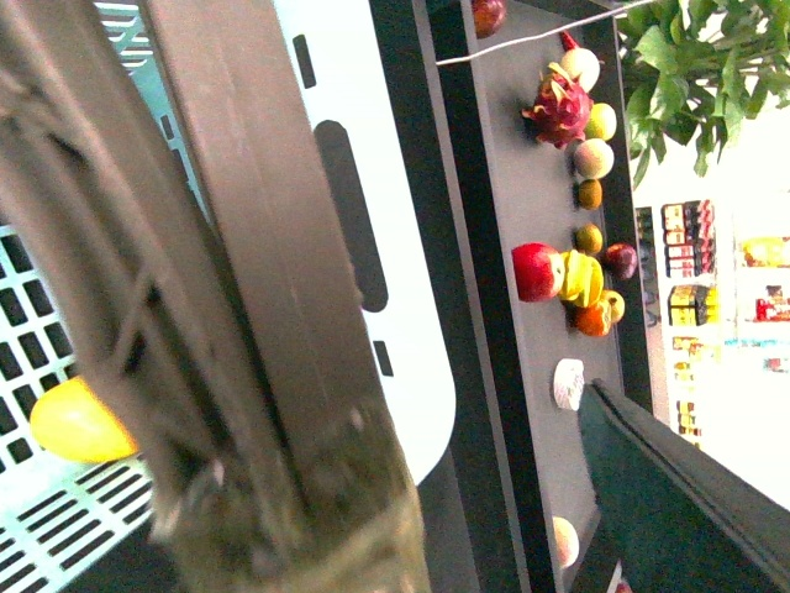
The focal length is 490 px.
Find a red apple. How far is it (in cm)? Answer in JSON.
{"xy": [538, 266], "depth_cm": 77.6}
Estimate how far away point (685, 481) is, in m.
0.071
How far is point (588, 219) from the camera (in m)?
1.161
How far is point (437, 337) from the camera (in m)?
0.286
